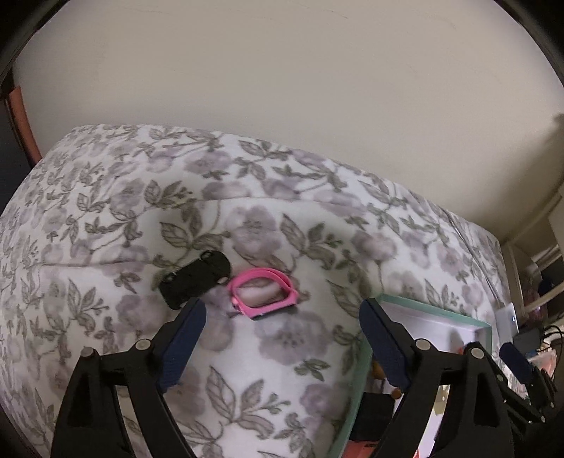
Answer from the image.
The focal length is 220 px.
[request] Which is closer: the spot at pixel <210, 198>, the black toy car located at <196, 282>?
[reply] The black toy car located at <196, 282>
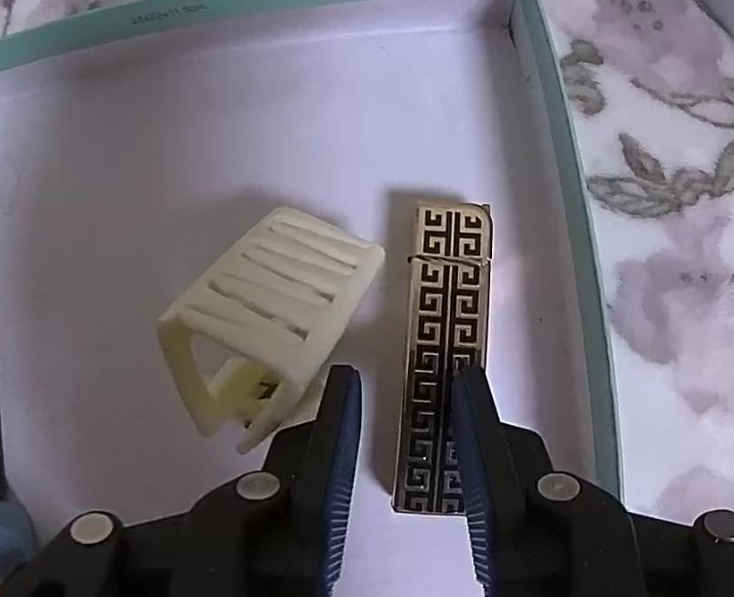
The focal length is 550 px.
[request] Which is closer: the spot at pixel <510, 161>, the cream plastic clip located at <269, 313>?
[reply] The cream plastic clip located at <269, 313>
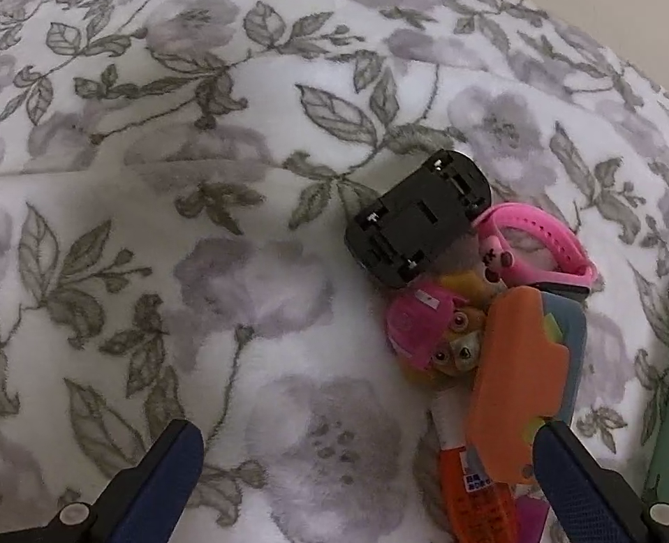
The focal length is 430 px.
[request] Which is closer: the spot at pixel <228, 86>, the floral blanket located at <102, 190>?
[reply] The floral blanket located at <102, 190>
